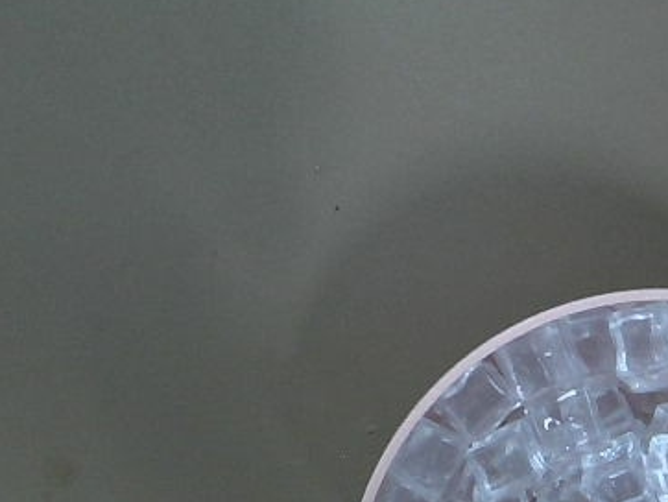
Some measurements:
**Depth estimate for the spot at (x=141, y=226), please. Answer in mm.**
363 millimeters

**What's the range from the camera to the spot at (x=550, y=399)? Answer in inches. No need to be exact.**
11 inches

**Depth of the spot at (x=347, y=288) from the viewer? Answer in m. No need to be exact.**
0.36 meters

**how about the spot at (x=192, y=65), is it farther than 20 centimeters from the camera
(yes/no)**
yes

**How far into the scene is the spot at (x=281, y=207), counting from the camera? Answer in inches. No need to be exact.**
14 inches

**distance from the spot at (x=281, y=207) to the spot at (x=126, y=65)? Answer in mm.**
85 millimeters

